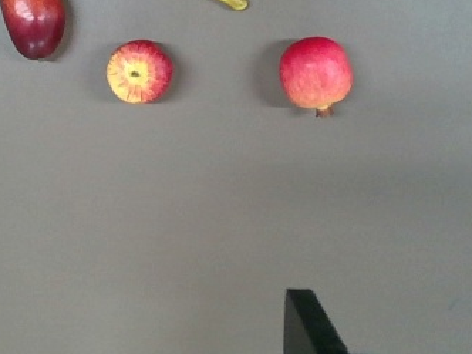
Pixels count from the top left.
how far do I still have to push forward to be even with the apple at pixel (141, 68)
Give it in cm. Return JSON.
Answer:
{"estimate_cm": 42.9}
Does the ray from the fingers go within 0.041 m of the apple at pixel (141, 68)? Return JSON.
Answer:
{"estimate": false}
